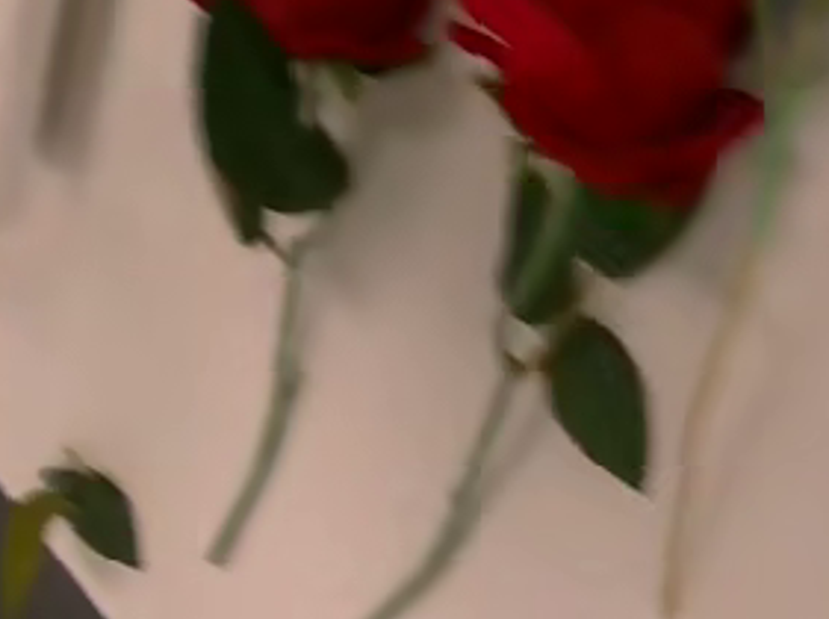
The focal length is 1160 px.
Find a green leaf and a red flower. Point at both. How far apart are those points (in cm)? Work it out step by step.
Green leaf: at (600, 396), depth ≈ 37.3 cm
Red flower: at (618, 57), depth ≈ 28.0 cm
Offset across the image ≈ 7.6 cm
Depth offset = 37.3 - 28.0 = 9.3 cm
Straight-line distance = √(offset across the image² + depth offset²) = √(7.6² + 9.3²) = 12.0 cm
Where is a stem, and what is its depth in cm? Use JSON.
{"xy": [461, 514], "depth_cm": 43.2}
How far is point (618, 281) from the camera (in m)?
0.368
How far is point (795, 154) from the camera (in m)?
0.322
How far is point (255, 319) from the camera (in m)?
0.498
